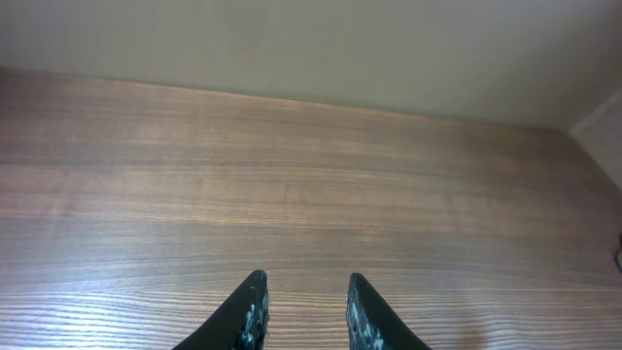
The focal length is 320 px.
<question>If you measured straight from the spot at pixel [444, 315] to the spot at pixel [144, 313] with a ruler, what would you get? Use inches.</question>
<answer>18.8 in</answer>
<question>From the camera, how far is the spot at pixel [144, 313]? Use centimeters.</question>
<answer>44.7 cm</answer>
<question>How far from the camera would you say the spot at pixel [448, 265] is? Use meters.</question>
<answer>0.601 m</answer>
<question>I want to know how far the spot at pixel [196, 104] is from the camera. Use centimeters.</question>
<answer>74.7 cm</answer>
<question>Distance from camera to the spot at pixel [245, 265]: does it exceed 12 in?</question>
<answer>Yes</answer>
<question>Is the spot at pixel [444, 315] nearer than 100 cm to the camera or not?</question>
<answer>Yes</answer>
